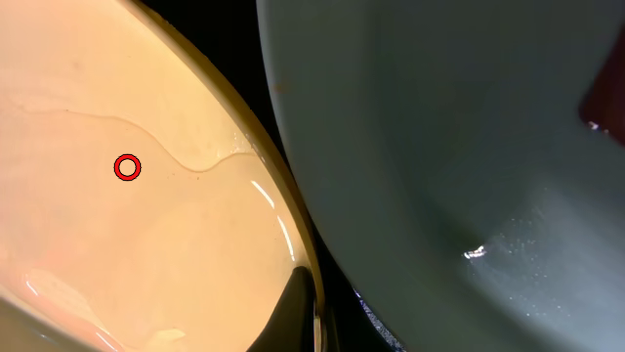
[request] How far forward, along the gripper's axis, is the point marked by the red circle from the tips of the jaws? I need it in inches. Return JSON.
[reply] {"value_in": 0.9}
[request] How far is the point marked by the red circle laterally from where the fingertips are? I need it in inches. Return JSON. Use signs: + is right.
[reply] {"right_in": -2.4}
